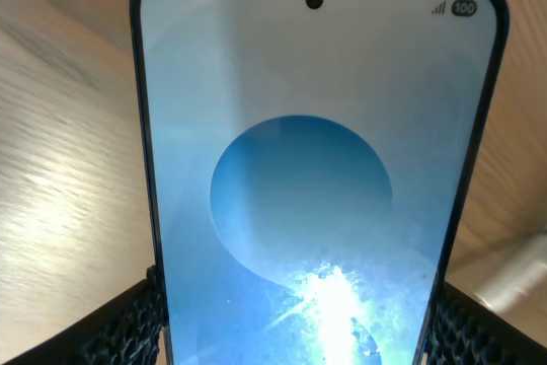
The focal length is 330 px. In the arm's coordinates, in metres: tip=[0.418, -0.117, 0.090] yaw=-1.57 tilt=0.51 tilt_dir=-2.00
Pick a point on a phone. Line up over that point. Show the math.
Phone: at (315, 97)
Where the gripper would land: (292, 299)
Gap right in the picture ~ 0.009 m
Gap up in the picture ~ 0.057 m
Picture right, in the arm's axes = (cos(yaw), sin(yaw)) = (cos(-1.57), sin(-1.57)) = (0.001, -1.000)
Picture up, in the arm's axes = (-sin(yaw), cos(yaw)) = (1.000, 0.001)
Move = gap right * picture right + gap up * picture up = 0.009 * (0.001, -1.000) + 0.057 * (1.000, 0.001) = (0.057, -0.009) m
Target = tip + move = (0.418, -0.117) + (0.057, -0.009) = (0.475, -0.126) m
Distance to move = sqrt(0.057**2 + (-0.009)**2) = 0.058 m
Lined up before moving (within 0.02 m)? 0.058 >= 0.02, so no
